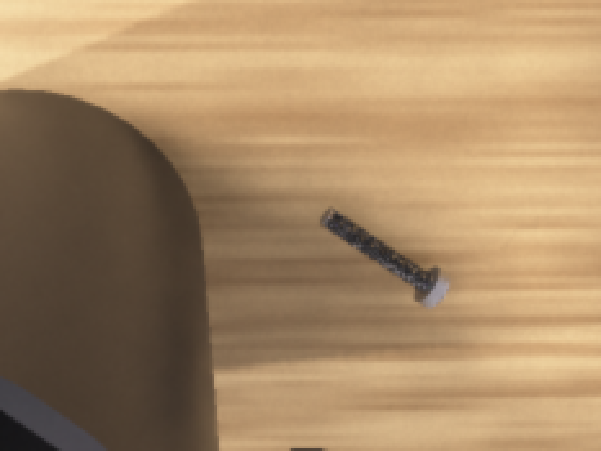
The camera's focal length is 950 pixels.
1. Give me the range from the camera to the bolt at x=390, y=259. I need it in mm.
175 mm
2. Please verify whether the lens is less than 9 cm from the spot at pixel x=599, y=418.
no
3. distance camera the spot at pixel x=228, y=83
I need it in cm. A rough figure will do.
17 cm
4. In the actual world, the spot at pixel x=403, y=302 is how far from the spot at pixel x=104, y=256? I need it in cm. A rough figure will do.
8 cm
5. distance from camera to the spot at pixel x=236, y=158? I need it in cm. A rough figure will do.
17 cm
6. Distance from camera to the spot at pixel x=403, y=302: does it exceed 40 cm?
no
